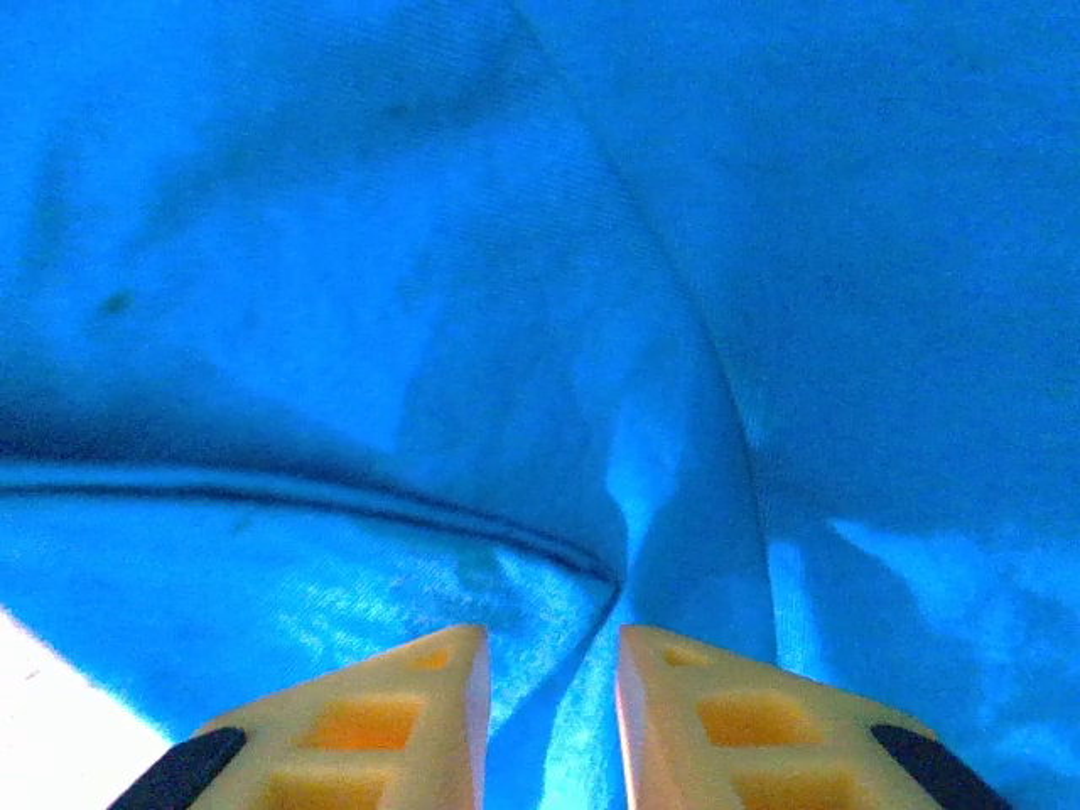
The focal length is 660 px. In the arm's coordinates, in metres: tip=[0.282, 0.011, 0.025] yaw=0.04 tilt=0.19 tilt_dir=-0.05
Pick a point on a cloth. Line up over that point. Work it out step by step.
Cloth: at (549, 321)
Going straight down, the gripper lands at: (547, 637)
Error right in the picture ≈ 0.002 m
Error up in the picture ≈ 0.045 m
Picture right, in the arm's axes = (cos(yaw), sin(yaw)) = (cos(0.04), sin(0.04)) = (0.999, 0.040)
Picture up, in the arm's axes = (-sin(yaw), cos(yaw)) = (-0.040, 0.999)
Move = error right × picture right + error up × picture up = 0.002 × (0.999, 0.040) + 0.045 × (-0.040, 0.999) = (0.000, 0.045) m
New position = tip + move = (0.282, 0.011) + (0.000, 0.045) = (0.282, 0.056) m
Length of the move = √(0.000² + 0.045²) = 0.045 m
Lined up before moving (within 0.02 m)? 0.045 ≥ 0.02, so no
